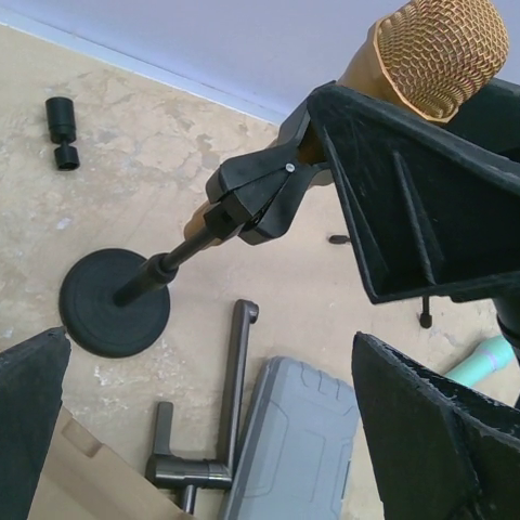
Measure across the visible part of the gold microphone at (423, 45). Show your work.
True size: about 4.9 cm
Opposite edges: (373, 25), (494, 75)
Size in pixels = sqrt((494 - 373)^2 + (75 - 25)^2) = 131 px
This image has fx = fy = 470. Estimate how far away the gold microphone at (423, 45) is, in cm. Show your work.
Depth = focal length * true size / size in pixels = 470 * 4.9 / 131 = 17.6 cm
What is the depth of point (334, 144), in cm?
17.1
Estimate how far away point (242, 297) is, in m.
0.541
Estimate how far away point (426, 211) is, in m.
0.160
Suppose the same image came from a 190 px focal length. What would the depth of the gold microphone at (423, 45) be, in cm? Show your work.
Depth = focal length * true size / size in pixels = 190 * 4.9 / 131 = 7.1 cm
